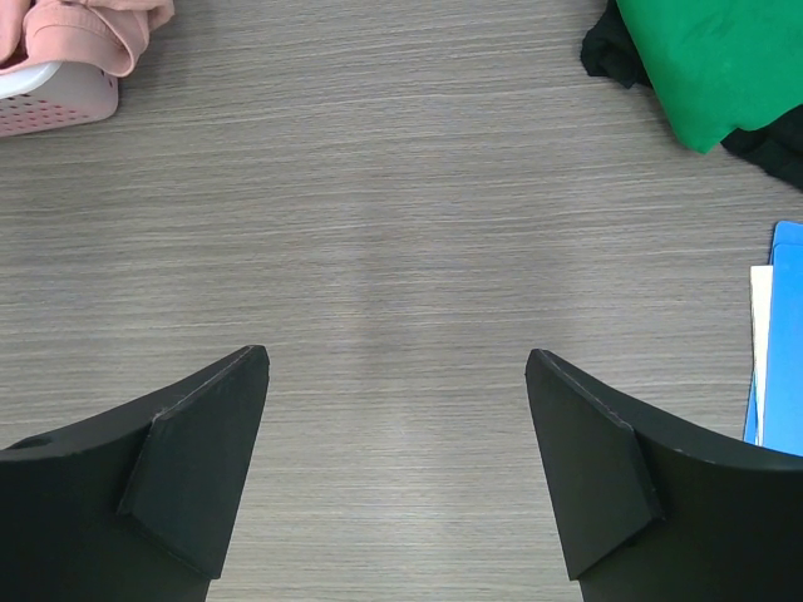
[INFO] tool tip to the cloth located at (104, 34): 12 inches
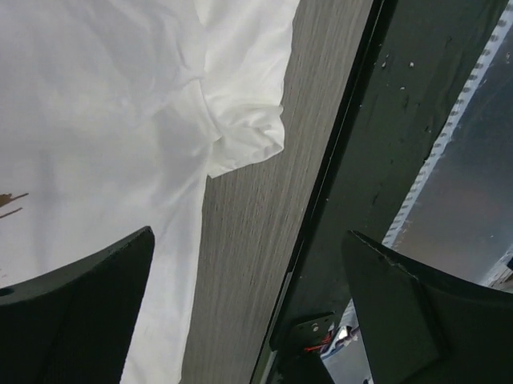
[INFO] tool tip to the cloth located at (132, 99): 4 inches
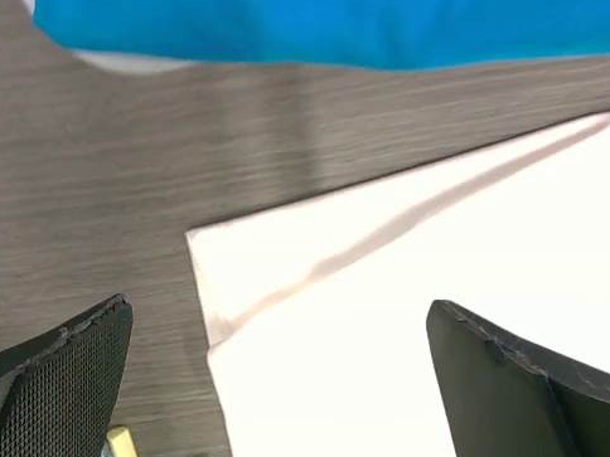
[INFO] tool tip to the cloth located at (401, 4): 4 inches
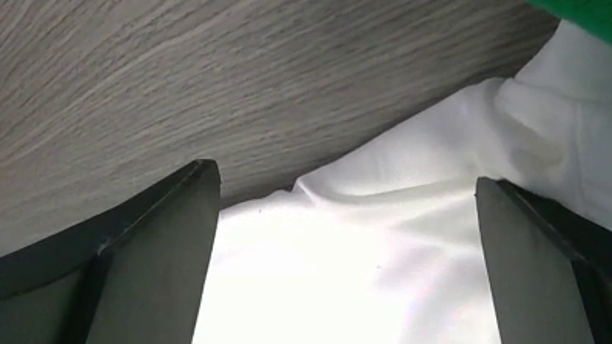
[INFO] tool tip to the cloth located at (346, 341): 4 inches
